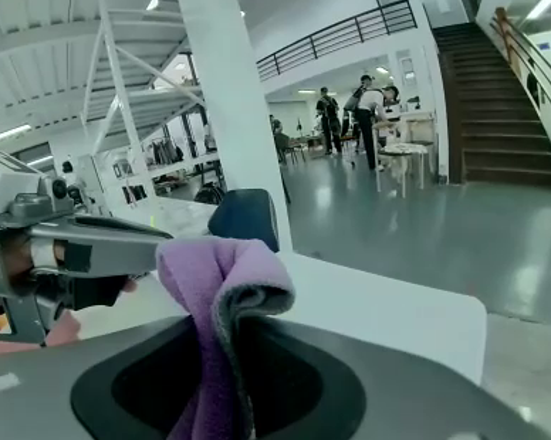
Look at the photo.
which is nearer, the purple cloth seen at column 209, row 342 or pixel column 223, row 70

The purple cloth seen at column 209, row 342 is in front.

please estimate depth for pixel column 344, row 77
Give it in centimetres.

It's about 529 centimetres away.

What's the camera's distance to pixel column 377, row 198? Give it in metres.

2.24 metres.

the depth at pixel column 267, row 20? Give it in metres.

Around 5.12 metres.

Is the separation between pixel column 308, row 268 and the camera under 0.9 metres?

yes

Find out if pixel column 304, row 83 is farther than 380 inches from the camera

no

